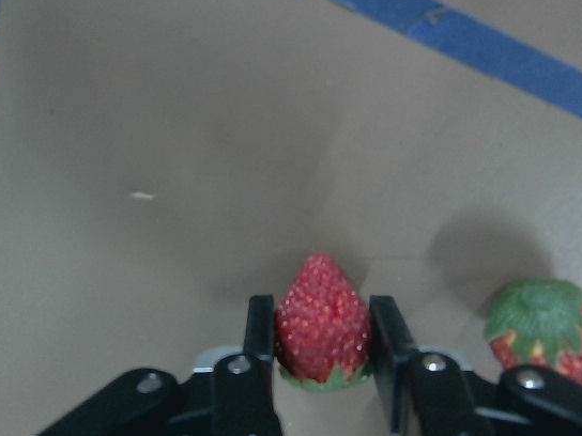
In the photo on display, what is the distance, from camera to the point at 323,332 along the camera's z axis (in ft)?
0.434

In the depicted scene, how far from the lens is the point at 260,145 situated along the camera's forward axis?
0.435 feet

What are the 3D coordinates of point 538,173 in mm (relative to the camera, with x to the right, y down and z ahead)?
(67, -12, 136)

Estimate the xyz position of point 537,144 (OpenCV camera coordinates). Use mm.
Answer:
(65, -19, 132)

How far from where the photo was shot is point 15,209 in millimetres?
143

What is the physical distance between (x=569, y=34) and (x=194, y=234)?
4.34 inches

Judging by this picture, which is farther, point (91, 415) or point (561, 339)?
point (561, 339)

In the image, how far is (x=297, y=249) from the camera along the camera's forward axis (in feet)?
0.489

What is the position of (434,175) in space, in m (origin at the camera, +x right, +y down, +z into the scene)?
(0.039, -0.012, 0.137)

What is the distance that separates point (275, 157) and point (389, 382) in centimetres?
6.5

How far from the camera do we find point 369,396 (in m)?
0.181

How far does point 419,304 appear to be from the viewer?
159 millimetres

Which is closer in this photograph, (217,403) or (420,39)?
(217,403)

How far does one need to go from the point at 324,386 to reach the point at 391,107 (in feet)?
0.248

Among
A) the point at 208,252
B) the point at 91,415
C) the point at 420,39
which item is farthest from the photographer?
the point at 208,252

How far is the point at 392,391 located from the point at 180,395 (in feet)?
0.169

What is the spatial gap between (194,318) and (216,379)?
0.190ft

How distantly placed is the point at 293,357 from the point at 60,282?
0.078m

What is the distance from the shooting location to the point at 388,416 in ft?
0.424

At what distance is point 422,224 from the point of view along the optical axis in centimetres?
14.5

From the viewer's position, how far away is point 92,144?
13.3cm

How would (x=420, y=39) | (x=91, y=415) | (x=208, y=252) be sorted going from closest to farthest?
(x=91, y=415), (x=420, y=39), (x=208, y=252)

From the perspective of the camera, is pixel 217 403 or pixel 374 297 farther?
pixel 374 297
